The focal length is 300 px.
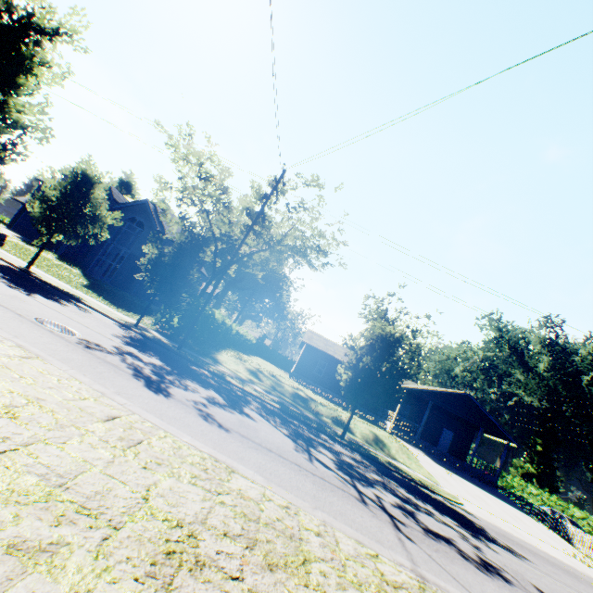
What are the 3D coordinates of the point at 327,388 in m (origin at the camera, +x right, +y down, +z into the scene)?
(3.37, 10.02, 32.22)

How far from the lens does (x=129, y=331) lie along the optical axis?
1400 centimetres

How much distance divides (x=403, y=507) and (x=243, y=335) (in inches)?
1227

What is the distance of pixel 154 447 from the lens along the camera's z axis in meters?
4.38

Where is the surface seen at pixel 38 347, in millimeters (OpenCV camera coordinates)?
(-5188, 1034, 5961)

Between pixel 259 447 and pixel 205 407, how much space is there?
1928mm

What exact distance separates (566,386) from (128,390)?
79.5 m

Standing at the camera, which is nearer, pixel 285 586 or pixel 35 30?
pixel 285 586

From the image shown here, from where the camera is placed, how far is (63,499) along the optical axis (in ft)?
8.82

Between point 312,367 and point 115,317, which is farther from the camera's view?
point 312,367

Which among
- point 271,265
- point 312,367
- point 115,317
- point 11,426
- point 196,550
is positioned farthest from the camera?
point 312,367

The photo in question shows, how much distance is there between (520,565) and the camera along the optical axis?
8.70 m

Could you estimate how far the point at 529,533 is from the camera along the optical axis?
16.3m

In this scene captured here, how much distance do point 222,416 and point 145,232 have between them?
26.4 meters

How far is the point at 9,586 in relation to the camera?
5.92ft

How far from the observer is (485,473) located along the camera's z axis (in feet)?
85.3

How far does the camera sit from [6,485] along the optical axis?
2.54 m

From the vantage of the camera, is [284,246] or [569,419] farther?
[569,419]

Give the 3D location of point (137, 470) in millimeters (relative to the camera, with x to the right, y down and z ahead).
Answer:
(-1938, 2118, 3615)

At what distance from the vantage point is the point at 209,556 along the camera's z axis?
291cm

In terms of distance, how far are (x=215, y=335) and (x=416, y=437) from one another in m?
20.2

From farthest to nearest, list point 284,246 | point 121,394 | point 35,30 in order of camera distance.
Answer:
point 284,246, point 35,30, point 121,394

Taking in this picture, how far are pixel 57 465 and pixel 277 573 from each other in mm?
2549
